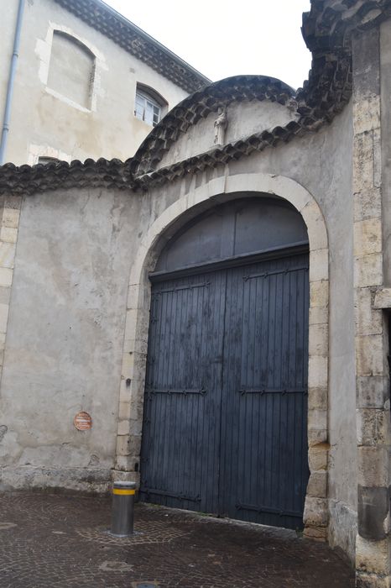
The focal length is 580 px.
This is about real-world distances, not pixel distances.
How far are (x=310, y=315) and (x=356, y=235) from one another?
148cm

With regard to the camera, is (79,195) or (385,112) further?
(79,195)

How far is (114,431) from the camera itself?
7645mm

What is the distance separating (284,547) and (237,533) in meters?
0.65

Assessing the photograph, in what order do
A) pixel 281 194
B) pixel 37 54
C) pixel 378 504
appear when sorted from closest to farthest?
pixel 378 504, pixel 281 194, pixel 37 54

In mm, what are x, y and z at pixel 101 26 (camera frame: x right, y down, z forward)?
(-1947, -5561, 12031)

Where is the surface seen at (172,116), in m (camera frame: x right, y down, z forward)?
(-0.33, -2.51, 8.16)

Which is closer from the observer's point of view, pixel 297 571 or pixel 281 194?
pixel 297 571

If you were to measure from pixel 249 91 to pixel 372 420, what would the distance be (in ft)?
15.4

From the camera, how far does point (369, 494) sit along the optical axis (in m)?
4.14

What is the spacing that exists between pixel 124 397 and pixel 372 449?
413 centimetres

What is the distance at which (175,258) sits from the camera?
26.2 feet

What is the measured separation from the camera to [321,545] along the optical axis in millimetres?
5230

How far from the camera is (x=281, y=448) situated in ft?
20.3

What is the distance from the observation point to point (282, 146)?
6.76 metres

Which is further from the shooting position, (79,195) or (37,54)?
(37,54)

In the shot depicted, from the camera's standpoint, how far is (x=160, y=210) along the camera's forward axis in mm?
8039

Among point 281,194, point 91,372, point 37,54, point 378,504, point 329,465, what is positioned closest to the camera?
point 378,504

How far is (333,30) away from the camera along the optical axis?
492cm

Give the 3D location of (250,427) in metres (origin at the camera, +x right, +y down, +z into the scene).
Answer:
(0.62, 1.50, 6.51)

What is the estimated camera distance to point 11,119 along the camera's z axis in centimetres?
1062

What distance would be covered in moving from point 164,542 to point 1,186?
17.1 ft

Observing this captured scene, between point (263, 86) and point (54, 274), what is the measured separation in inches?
147
